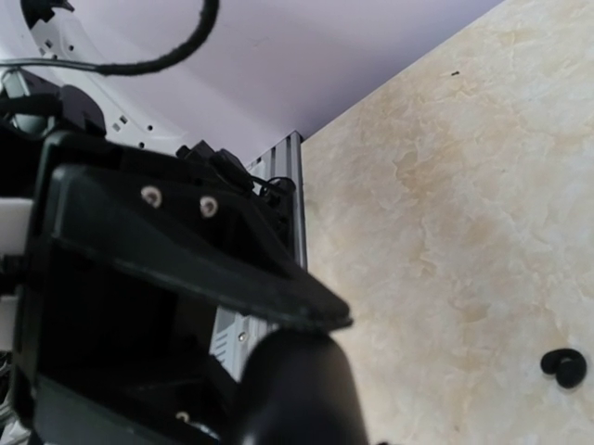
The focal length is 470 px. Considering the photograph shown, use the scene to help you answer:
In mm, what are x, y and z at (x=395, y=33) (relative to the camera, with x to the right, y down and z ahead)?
(141, -258, 613)

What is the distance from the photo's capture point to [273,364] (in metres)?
0.095

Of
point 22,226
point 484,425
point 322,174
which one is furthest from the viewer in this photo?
point 322,174

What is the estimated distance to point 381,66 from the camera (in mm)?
643

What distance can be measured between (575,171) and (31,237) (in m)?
0.346

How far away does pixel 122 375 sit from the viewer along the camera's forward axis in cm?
14.1

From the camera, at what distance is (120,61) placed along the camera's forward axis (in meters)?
0.640

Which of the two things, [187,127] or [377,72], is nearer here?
[377,72]

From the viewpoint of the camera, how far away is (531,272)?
0.298 m

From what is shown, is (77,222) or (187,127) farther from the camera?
(187,127)

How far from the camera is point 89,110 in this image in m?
0.254

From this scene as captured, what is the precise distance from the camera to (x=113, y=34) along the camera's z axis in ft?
2.015

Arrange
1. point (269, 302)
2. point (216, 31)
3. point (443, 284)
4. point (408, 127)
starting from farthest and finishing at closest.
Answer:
1. point (216, 31)
2. point (408, 127)
3. point (443, 284)
4. point (269, 302)

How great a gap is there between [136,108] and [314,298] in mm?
394

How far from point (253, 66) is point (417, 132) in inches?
10.71

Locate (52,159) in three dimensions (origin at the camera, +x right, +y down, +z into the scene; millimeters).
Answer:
(-72, -19, 132)

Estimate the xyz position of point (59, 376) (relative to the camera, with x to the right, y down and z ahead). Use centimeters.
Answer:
(-6.8, 4.5, 12.7)

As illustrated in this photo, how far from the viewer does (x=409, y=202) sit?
1.408 ft

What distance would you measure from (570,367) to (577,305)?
45 millimetres

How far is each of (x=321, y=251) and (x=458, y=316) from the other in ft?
0.601

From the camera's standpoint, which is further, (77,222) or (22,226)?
(22,226)

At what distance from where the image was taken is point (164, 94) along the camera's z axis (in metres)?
0.672

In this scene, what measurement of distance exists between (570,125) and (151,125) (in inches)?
14.78
